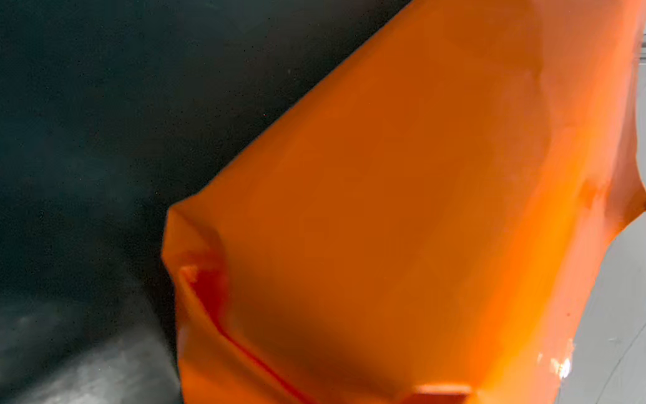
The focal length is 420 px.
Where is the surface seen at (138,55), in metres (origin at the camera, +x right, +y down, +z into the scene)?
(-0.039, -0.029, 0.089)

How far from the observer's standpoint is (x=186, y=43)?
98 millimetres

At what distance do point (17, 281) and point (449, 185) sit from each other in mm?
91

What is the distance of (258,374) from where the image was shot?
0.292ft

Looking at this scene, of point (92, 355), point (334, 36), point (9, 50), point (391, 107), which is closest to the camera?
point (9, 50)

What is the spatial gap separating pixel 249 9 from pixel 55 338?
3.36 inches

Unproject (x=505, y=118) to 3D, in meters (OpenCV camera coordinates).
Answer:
(0.048, -0.021, 0.112)

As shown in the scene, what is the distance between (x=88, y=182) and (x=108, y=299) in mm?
25

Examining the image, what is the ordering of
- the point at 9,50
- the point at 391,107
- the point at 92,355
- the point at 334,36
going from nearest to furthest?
the point at 9,50 → the point at 92,355 → the point at 391,107 → the point at 334,36

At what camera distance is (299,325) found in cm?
8.1

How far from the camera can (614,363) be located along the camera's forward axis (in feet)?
2.050

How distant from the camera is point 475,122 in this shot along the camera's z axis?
110 mm

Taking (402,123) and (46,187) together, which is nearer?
(46,187)

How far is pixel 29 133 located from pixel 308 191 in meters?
0.054

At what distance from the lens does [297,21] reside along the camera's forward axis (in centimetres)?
12.5

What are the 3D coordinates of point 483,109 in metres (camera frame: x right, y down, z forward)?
(0.043, -0.023, 0.113)

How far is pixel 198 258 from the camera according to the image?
9.3 centimetres

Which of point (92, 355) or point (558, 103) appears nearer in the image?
point (92, 355)

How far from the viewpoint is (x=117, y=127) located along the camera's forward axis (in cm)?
8.7

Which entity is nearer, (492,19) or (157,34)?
(157,34)

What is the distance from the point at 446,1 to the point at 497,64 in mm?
34

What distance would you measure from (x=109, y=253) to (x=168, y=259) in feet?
0.040

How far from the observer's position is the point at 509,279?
89mm
